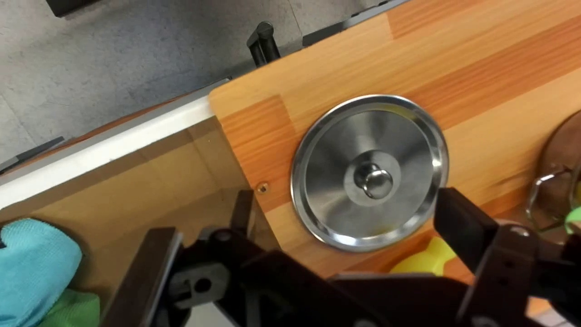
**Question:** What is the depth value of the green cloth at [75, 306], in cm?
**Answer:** Roughly 26.8 cm.

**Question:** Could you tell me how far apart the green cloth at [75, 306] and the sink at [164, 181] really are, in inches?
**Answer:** I get 4.7 in.

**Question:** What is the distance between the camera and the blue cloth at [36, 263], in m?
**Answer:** Maybe 0.250 m.

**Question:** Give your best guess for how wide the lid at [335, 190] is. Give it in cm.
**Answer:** Just about 10.1 cm.

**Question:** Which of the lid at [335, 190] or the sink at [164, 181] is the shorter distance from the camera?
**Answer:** Pretty sure it's the lid.

